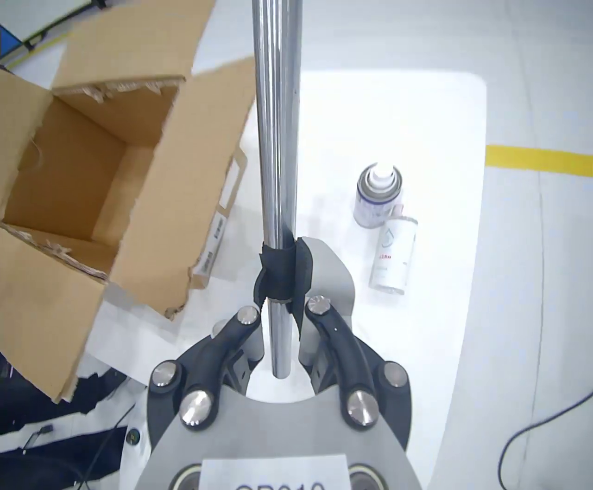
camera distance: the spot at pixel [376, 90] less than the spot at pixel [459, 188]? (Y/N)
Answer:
N.
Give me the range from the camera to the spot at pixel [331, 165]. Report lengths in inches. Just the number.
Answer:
13.6
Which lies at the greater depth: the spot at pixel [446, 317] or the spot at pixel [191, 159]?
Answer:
spot at pixel [446, 317]
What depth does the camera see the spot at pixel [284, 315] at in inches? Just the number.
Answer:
5.2
